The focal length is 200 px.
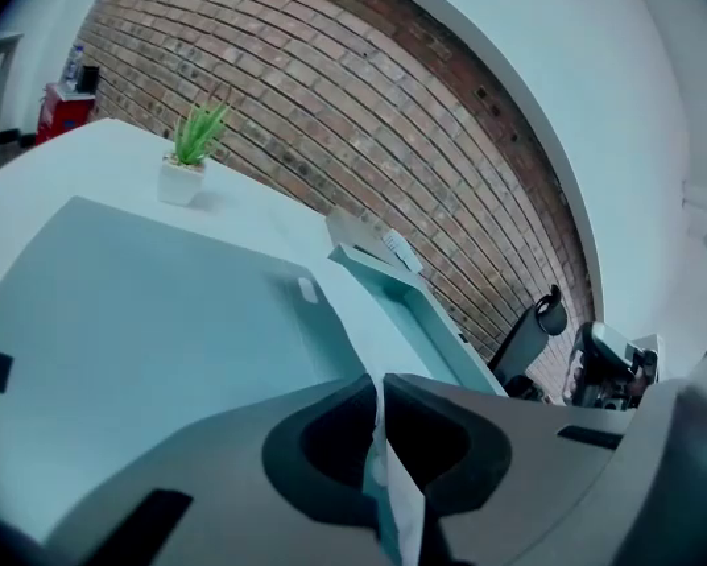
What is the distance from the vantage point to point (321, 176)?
569 millimetres

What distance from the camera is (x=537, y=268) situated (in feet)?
2.312

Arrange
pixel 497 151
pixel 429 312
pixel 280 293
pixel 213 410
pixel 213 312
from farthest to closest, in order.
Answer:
pixel 497 151 → pixel 429 312 → pixel 280 293 → pixel 213 312 → pixel 213 410

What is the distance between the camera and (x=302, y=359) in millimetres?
164

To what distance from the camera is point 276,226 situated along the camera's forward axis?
0.968 feet

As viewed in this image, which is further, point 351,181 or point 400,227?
point 400,227

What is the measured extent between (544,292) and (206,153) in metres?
1.310

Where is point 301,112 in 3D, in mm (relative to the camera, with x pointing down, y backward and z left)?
(-496, -472, 164)

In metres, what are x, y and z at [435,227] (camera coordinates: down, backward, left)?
(-0.194, -0.640, -0.284)

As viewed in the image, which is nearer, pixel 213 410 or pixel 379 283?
pixel 213 410

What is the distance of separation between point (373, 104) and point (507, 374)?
3.618 feet

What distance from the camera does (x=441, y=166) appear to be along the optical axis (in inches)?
21.23

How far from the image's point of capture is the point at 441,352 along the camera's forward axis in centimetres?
31.8

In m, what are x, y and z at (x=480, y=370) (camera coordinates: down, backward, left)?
(0.139, -0.261, -0.196)

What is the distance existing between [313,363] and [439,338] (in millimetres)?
243

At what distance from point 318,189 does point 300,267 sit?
42.9cm

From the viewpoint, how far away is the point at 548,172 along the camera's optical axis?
0.495 m

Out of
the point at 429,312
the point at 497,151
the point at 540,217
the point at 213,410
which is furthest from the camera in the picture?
the point at 540,217

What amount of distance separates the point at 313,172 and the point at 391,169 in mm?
239

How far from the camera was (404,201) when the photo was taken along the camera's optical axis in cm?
60.1

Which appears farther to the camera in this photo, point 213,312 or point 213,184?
point 213,184

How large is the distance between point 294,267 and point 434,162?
55.9cm

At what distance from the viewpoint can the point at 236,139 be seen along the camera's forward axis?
50.4 centimetres
